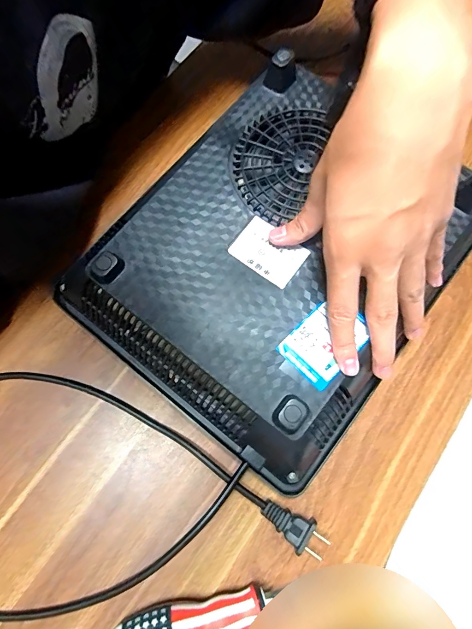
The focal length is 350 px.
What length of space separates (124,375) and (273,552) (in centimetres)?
18.8

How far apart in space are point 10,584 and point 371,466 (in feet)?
0.981

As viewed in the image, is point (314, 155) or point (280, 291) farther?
point (314, 155)

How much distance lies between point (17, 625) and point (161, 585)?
0.111 m

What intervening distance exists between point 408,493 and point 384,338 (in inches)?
5.42

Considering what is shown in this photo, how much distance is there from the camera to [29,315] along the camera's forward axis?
1.040ft

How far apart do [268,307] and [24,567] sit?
27.7cm

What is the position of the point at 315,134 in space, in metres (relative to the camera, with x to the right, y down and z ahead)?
(0.069, -0.156, 0.321)

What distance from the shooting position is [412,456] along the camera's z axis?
294mm

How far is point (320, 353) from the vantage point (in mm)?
265

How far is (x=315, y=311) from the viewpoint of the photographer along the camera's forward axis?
274 mm

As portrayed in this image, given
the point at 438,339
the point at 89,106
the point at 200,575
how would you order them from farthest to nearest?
the point at 438,339
the point at 89,106
the point at 200,575

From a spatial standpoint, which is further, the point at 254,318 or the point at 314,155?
the point at 314,155

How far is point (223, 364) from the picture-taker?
0.262 meters

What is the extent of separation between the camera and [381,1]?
0.199 meters

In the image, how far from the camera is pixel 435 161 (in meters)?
0.192

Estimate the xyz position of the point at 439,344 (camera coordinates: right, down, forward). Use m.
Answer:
(0.184, 0.028, 0.325)

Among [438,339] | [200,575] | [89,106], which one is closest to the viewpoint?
[200,575]

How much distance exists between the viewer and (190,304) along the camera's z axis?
0.276m

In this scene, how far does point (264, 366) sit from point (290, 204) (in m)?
0.141

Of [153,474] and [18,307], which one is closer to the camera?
[153,474]

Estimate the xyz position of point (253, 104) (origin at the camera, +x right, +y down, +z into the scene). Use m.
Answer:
(0.016, -0.198, 0.348)

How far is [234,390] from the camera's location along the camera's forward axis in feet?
0.844
